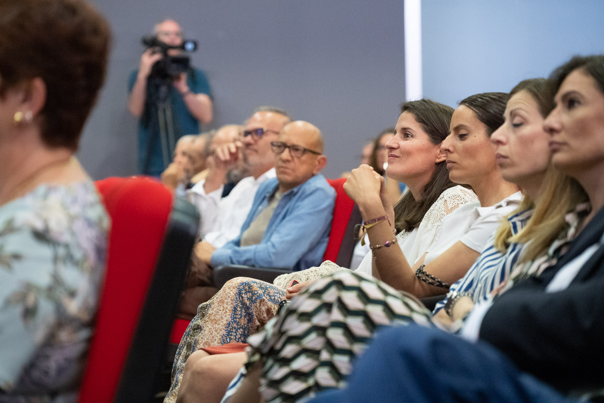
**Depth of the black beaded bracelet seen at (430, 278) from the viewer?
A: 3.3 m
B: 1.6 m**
B

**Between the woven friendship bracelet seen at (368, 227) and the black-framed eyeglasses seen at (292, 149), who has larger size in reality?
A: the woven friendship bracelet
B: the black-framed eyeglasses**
B

